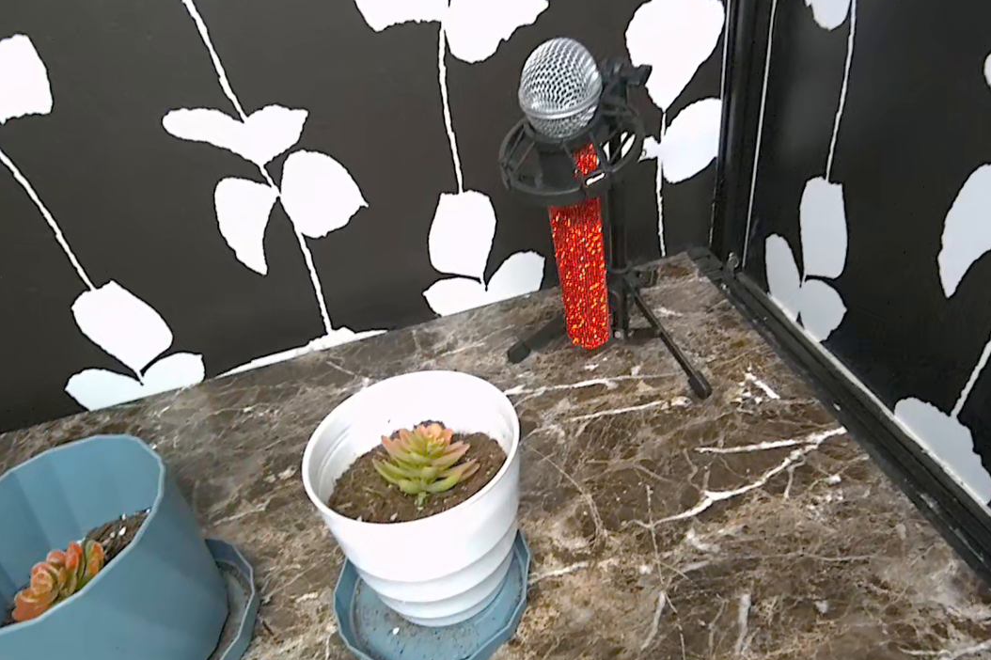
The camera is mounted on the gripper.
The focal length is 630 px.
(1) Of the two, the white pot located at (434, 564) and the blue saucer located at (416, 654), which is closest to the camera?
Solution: The white pot.
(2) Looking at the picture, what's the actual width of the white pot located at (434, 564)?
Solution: 4.9 inches.
